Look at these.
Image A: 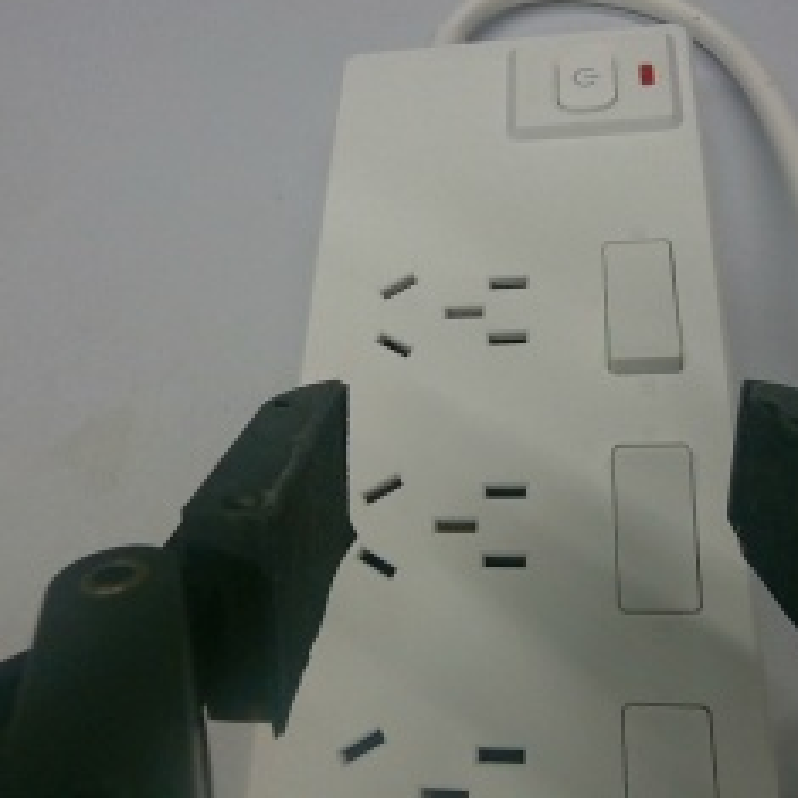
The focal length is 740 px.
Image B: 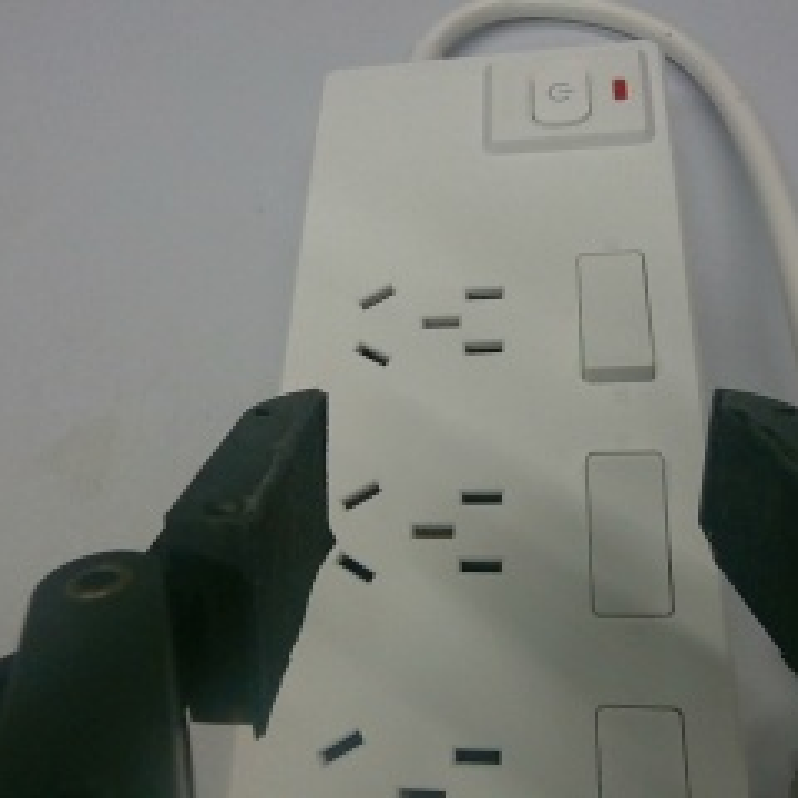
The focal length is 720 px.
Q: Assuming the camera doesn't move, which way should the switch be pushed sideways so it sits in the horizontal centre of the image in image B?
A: left
